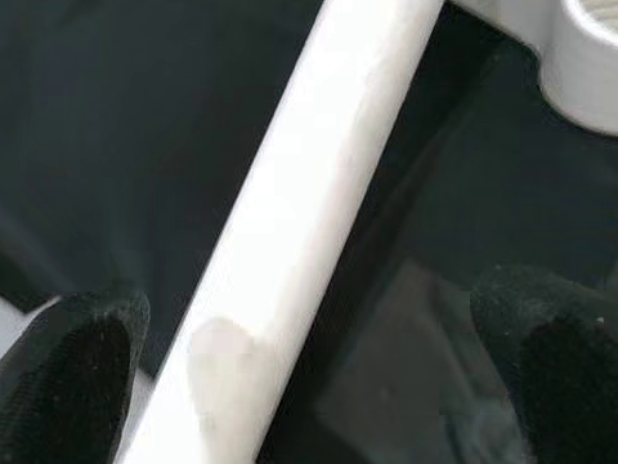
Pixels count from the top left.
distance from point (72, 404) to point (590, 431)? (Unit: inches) 3 in
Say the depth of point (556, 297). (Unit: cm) 8 cm
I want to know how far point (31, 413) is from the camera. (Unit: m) 0.06 m
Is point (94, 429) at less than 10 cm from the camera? Yes
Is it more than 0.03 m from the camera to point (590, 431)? Yes
